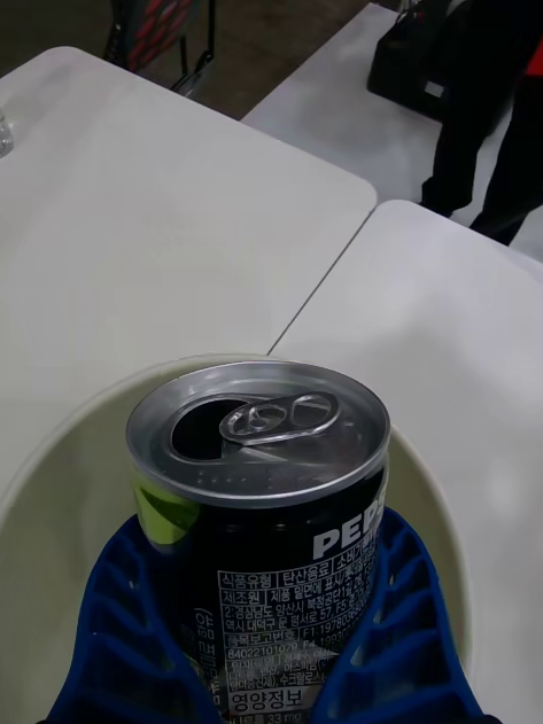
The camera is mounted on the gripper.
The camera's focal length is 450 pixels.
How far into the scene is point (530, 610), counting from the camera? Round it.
About 39 centimetres.
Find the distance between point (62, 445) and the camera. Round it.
About 21 centimetres.
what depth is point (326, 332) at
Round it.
About 51 centimetres.
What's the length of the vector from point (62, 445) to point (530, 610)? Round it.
About 41 centimetres.
